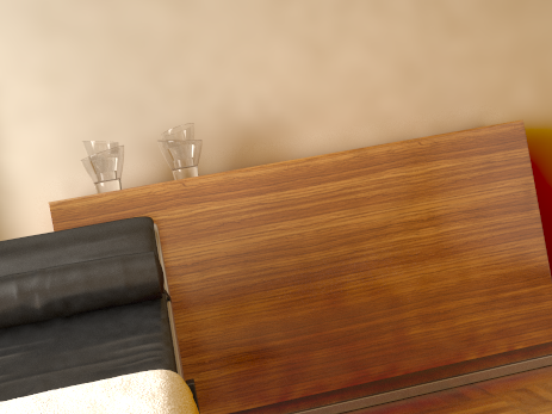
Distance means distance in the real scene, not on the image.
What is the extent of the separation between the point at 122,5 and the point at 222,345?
1.35 meters

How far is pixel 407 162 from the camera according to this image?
12.1 feet

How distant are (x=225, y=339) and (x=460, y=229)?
91cm

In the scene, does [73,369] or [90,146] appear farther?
[90,146]

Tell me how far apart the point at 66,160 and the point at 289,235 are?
3.07 feet

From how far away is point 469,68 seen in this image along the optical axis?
4.17 m

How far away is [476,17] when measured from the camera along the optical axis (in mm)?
4175

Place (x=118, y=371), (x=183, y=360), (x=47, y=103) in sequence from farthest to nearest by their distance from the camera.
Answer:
(x=47, y=103)
(x=183, y=360)
(x=118, y=371)

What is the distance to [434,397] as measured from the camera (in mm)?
3623

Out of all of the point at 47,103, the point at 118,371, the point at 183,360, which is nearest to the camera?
the point at 118,371

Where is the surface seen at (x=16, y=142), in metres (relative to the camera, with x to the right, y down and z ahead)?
(-0.95, -0.24, 4.00)

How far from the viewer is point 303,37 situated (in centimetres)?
411

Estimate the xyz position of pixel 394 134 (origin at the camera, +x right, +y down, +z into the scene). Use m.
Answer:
(0.47, -0.29, 4.14)

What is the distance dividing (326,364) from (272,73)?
1.16 meters

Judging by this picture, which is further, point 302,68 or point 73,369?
point 302,68

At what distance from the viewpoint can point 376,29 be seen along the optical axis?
4.14m

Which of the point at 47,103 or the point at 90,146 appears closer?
the point at 90,146

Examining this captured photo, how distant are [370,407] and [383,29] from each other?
1.48m

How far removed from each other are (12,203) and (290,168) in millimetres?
1072

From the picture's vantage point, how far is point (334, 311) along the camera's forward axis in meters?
3.67

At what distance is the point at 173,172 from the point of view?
3766 mm

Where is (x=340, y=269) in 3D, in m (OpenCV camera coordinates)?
(0.23, 0.22, 3.67)

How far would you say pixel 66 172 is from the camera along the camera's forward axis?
13.2ft
